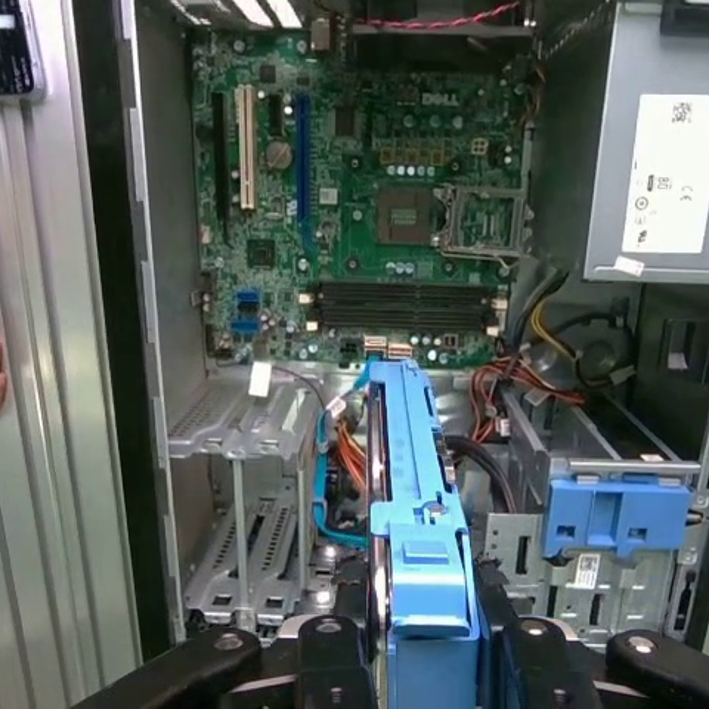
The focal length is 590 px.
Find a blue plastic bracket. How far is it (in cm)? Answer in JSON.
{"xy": [621, 510], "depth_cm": 34.1}
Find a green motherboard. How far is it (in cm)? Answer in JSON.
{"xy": [377, 164], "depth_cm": 43.7}
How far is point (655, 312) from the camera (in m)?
0.447
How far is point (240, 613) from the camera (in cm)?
38.6
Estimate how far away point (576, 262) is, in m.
0.329
